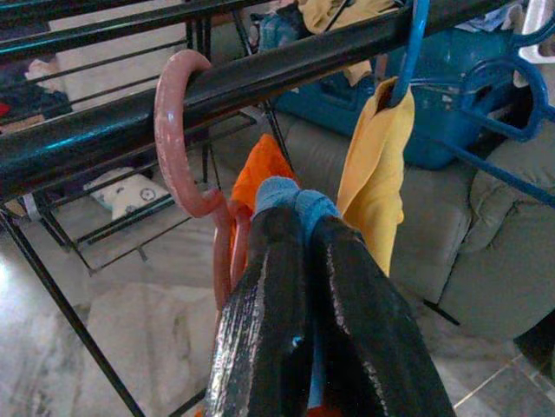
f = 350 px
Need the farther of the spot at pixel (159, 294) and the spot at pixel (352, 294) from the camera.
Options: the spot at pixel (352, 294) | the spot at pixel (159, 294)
the spot at pixel (159, 294)
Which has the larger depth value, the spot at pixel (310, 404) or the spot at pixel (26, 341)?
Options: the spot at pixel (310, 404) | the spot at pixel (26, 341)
the spot at pixel (26, 341)
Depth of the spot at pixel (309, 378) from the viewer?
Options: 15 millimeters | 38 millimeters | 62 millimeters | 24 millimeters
62 millimeters
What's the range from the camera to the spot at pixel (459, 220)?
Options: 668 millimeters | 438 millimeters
668 millimeters
